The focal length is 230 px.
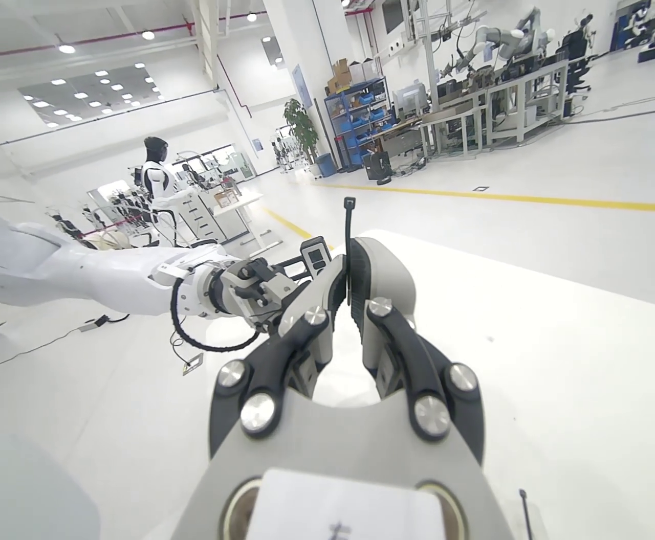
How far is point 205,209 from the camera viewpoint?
326.2cm

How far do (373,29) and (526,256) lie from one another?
7269mm

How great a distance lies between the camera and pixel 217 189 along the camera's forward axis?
2.992 m

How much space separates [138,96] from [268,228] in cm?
500.0

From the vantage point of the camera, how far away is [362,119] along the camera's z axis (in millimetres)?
4335

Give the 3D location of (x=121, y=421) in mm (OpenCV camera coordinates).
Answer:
(-1297, 970, 1308)

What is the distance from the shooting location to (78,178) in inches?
190.13

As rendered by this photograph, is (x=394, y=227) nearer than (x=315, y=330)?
No

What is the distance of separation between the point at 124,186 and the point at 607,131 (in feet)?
27.763

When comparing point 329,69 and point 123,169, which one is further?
point 123,169

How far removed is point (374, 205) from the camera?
9.692 feet

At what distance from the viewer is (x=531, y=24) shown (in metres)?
2.914

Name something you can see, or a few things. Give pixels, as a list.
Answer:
- black zip tie [348,215]

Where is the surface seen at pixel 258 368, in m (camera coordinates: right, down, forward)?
(-0.027, 0.036, 0.070)

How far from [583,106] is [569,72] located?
55.3 cm

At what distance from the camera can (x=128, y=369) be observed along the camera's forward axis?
1.687 metres

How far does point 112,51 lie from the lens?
4.714m

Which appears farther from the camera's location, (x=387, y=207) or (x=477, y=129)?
(x=477, y=129)
